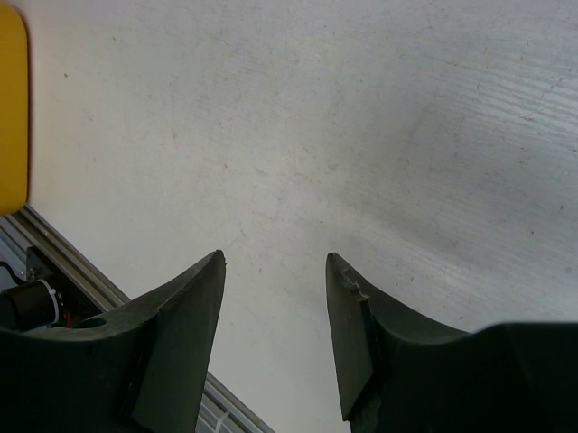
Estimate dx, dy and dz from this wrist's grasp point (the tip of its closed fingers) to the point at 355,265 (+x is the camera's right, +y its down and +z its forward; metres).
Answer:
(0.051, 0.013, 0.091)

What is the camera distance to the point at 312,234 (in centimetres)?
25.5

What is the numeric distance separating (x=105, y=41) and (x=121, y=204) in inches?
6.58

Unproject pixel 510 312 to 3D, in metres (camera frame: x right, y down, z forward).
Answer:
(0.122, 0.050, 0.192)

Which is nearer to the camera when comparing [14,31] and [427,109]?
[427,109]

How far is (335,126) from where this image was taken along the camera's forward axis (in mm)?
232

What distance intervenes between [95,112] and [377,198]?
330 mm

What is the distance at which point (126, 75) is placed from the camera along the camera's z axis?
1.127 feet

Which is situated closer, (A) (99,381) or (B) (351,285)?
(A) (99,381)

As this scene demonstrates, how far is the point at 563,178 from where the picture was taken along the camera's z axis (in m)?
0.170

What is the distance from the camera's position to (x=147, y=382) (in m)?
0.070

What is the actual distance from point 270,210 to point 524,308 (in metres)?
0.173

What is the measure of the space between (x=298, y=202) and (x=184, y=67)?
15.7cm

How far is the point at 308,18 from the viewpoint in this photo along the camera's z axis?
0.754ft

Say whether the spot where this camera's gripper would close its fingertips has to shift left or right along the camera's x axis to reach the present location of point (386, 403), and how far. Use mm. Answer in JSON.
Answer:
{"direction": "right", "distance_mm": 24}

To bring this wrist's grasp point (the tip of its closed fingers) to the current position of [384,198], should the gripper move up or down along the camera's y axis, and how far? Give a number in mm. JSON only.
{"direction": "up", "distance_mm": 31}

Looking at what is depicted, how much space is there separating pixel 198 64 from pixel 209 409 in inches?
13.10

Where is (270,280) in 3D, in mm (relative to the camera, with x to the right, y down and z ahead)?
(-15, 47, 284)

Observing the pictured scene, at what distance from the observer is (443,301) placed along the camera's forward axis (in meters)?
0.211

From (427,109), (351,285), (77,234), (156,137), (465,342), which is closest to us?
(465,342)

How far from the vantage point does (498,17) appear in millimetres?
174

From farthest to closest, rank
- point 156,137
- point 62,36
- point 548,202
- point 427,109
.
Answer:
point 62,36 > point 156,137 > point 427,109 > point 548,202

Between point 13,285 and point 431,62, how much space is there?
0.705m

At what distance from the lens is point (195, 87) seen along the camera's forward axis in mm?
296

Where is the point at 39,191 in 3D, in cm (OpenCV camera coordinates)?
(-35.6, -4.3, 49.8)

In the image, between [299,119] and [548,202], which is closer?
[548,202]

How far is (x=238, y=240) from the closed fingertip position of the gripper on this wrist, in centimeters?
15.1
